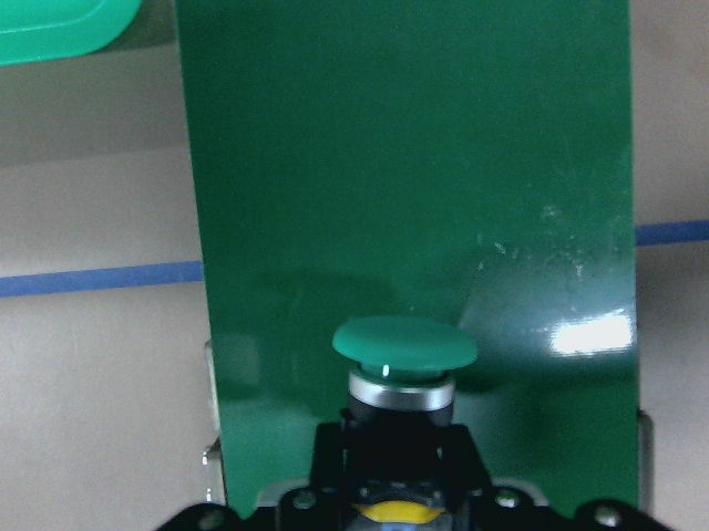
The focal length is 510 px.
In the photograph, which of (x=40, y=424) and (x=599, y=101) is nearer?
(x=599, y=101)

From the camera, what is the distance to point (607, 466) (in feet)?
0.61

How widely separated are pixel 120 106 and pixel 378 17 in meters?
0.14

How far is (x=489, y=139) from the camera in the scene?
0.17 metres

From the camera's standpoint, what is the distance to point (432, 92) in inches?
6.68

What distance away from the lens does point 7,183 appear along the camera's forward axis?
0.803ft

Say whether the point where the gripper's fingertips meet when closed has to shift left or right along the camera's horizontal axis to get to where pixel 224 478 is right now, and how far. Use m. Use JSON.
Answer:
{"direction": "left", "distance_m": 0.059}

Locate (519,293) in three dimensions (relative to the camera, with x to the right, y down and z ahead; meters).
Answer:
(0.055, 0.010, 0.177)

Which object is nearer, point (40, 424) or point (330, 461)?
point (330, 461)

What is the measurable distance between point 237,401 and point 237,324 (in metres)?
0.03

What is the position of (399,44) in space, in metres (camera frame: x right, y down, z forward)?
(0.013, -0.072, 0.168)

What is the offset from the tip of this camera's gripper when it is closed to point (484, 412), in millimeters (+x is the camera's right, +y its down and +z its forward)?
(32, -6, 21)

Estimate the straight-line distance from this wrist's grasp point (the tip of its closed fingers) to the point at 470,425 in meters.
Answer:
0.04

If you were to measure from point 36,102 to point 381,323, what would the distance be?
199 millimetres

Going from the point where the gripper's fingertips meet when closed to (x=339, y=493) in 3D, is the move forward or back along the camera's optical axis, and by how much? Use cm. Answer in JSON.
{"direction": "back", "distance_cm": 4.0}

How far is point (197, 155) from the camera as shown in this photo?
16.9 cm

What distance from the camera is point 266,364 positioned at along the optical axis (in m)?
0.18

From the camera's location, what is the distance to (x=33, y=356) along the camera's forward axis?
254 millimetres

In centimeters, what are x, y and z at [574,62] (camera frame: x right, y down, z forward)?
(7.1, -6.7, 16.9)

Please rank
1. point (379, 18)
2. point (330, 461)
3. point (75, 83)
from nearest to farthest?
point (330, 461), point (379, 18), point (75, 83)

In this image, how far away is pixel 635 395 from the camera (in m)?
0.18

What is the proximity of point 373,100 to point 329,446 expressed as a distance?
11.0 cm

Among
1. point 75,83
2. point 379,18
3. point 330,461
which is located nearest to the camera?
point 330,461

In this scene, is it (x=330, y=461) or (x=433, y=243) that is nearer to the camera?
(x=330, y=461)

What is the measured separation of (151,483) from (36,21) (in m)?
0.23

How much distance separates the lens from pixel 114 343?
253 millimetres
